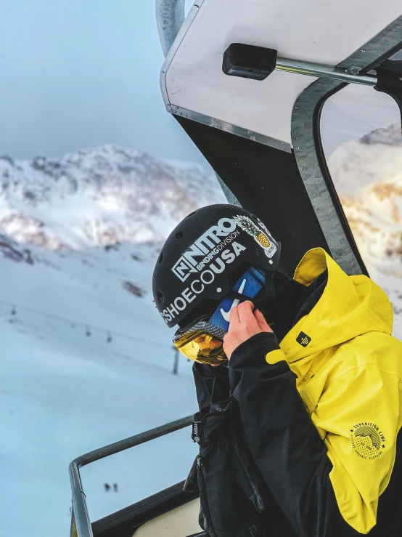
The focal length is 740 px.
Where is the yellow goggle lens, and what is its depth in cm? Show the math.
Location: (202, 347)
Opposite edges: (174, 341), (226, 357)
Span in pixels = sqrt((226 - 174)^2 + (357 - 341)^2) = 54 px
True span ≈ 10.7 cm
Distance = focal length * true span / span in pixels = 740 * 10.7 / 54 = 146.6 cm
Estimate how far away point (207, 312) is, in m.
1.440
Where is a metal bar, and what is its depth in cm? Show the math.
Location: (132, 442)
Opposite edges: (72, 463), (191, 418)
Span in pixels = sqrt((191 - 72)^2 + (463 - 418)^2) = 127 px
True span ≈ 34.5 cm
Distance = focal length * true span / span in pixels = 740 * 34.5 / 127 = 201.0 cm
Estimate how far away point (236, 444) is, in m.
1.331
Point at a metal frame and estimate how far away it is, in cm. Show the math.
Location: (326, 71)
Opposite edges: (276, 63), (376, 79)
Span in pixels = sqrt((376 - 276)^2 + (79 - 63)^2) = 101 px
True span ≈ 24.4 cm
Distance = focal length * true span / span in pixels = 740 * 24.4 / 101 = 178.8 cm
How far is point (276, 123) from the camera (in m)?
2.034
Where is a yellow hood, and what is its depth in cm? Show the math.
Location: (335, 312)
Opposite edges: (292, 368), (363, 275)
Span in pixels = sqrt((363 - 292)^2 + (368 - 275)^2) = 117 px
True span ≈ 21.5 cm
Distance = focal length * true span / span in pixels = 740 * 21.5 / 117 = 136.0 cm
